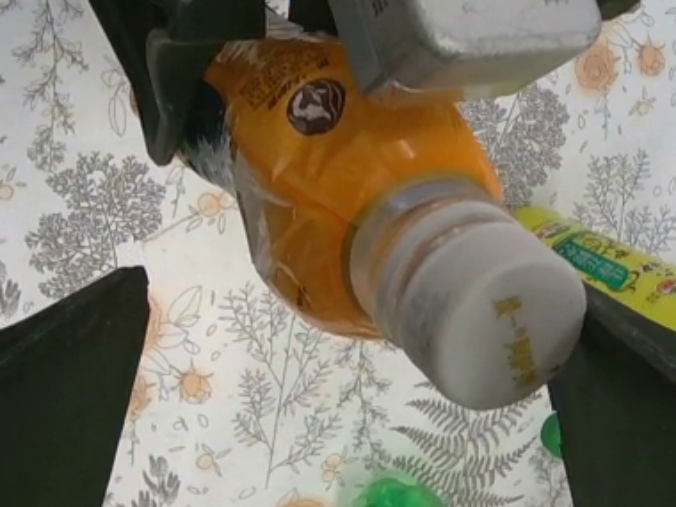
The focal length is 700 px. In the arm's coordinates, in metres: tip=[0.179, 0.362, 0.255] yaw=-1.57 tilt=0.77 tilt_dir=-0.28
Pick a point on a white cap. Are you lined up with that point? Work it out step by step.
White cap: pixel (491, 312)
Going straight down, the gripper lands at: (339, 282)
Error right in the picture ≈ 0.013 m
Error up in the picture ≈ 0.007 m, ignoring height (the point only appears below the landing spot because of the viewpoint)
Picture right, in the arm's axes = (cos(yaw), sin(yaw)) = (cos(-1.57), sin(-1.57)) = (0.001, -1.000)
Picture up, in the arm's axes = (-sin(yaw), cos(yaw)) = (1.000, 0.001)
Move = error right · picture right + error up · picture up = 0.013 · (0.001, -1.000) + 0.007 · (1.000, 0.001) = (0.007, -0.013) m
Target = tip + move = (0.179, 0.362) + (0.007, -0.013) = (0.186, 0.349) m
Length of the move = √(0.007² + (-0.013)²) = 0.015 m
Lined up (within 0.02 m)? 0.015 < 0.02, so yes
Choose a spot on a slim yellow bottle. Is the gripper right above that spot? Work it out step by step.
Slim yellow bottle: pixel (666, 292)
Going straight down, the gripper lands at: (339, 282)
Error right in the picture ≈ 0.166 m
Error up in the picture ≈ -0.041 m
Picture right, in the arm's axes = (cos(yaw), sin(yaw)) = (cos(-1.57), sin(-1.57)) = (0.001, -1.000)
Picture up, in the arm's axes = (-sin(yaw), cos(yaw)) = (1.000, 0.001)
Move = error right · picture right + error up · picture up = 0.166 · (0.001, -1.000) + (-0.041) · (1.000, 0.001) = (-0.041, -0.166) m
Target = tip + move = (0.179, 0.362) + (-0.041, -0.166) = (0.138, 0.196) m
Length of the move = √((-0.041)² + (-0.166)²) = 0.171 m
Lined up (within 0.02 m)? 0.171 ≥ 0.02, so no
